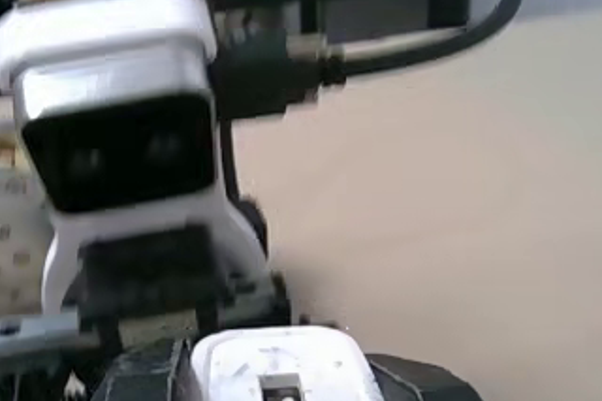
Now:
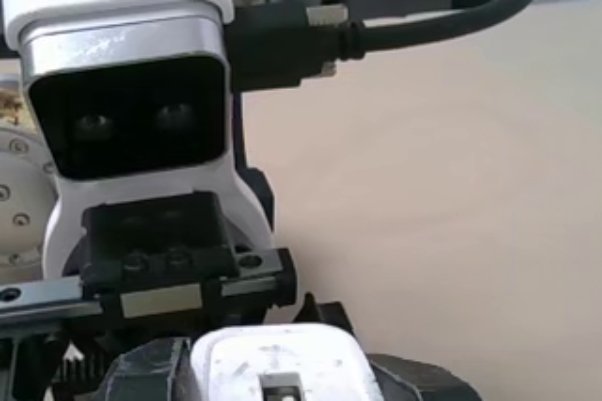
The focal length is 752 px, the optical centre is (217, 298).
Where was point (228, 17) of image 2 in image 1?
[211, 52]
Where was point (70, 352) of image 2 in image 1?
[71, 384]
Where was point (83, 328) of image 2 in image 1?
[83, 360]
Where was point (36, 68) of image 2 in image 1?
[28, 109]
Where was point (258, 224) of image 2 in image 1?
[251, 251]
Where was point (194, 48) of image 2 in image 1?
[180, 82]
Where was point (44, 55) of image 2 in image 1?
[34, 96]
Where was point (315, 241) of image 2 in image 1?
[307, 265]
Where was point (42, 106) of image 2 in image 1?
[35, 144]
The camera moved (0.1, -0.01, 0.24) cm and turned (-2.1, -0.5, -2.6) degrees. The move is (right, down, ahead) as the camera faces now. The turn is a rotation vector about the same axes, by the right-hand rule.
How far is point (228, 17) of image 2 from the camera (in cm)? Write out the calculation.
In image 1: (211, 52)
Lens distortion: small
With the camera's turn undone = (211, 52) rotated by (2.1, 0.5, 2.6) degrees = (229, 21)
Disparity in y = 21 - 17 = 4 px, too small to triangulate
Estimated depth ≈ 15.8 cm
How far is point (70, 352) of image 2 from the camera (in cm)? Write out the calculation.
In image 1: (71, 384)
Lens distortion: small
With the camera's turn undone = (71, 384) rotated by (2.1, 0.5, 2.6) degrees = (75, 350)
Disparity in x = 75 - 70 = 5 px, too small to triangulate
Estimated depth ≈ 18.1 cm
